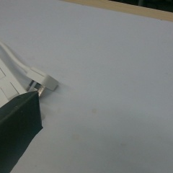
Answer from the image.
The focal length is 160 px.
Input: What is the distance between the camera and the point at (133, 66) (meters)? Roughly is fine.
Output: 0.26
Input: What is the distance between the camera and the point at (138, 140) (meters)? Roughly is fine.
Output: 0.18
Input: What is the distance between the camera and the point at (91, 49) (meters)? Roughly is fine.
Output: 0.30
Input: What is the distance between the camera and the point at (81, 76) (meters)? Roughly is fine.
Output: 0.26
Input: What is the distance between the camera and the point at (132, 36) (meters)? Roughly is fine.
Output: 0.32
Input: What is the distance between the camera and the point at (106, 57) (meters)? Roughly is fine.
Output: 0.28
